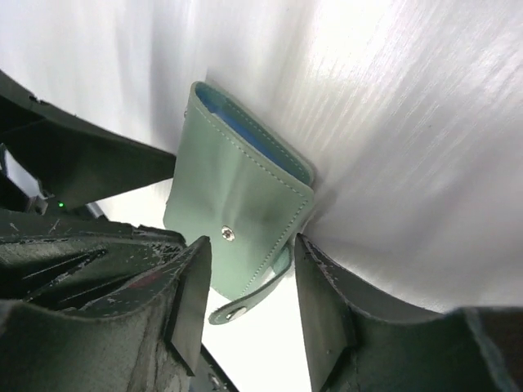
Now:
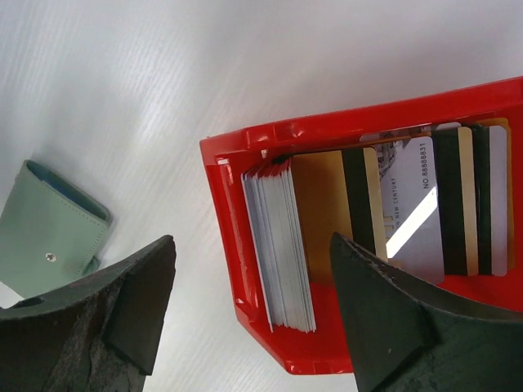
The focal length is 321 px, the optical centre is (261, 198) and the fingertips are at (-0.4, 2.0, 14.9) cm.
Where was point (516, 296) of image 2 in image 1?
out of view
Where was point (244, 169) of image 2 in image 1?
out of view
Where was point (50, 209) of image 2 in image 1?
[226, 159]
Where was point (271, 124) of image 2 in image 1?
out of view
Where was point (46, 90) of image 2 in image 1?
out of view
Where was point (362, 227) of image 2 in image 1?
out of view
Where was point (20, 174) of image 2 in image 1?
[188, 104]
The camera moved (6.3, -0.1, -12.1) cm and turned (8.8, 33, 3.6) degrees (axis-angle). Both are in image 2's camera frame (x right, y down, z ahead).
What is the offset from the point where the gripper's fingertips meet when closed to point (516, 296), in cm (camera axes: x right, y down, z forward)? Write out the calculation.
Match in image 1: out of view, so can't triangulate
Estimated depth ≈ 16.8 cm
Right of the camera ≈ 13.5 cm
Down from the camera ≈ 5.2 cm
From the fingertips = (right, down, depth) - fingertips = (13.5, 5.2, 16.8) - (-0.4, 2.0, 14.9) = (13.9, 3.2, 1.9) cm
Would closing now pinch that exact spot? no
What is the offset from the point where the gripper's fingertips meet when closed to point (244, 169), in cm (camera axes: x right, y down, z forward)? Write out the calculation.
Match in image 1: out of view, so can't triangulate
Estimated depth ≈ 17.2 cm
Right of the camera = (x - centre x) × depth / focal length = (244 - 261) × 17.2 / 321 = -0.9 cm
Down from the camera = (y - centre y) × depth / focal length = (169 - 198) × 17.2 / 321 = -1.6 cm
From the fingertips = (right, down, depth) - fingertips = (-0.9, -1.6, 17.2) - (-0.4, 2.0, 14.9) = (-0.5, -3.6, 2.3) cm
Would closing now pinch that exact spot? no
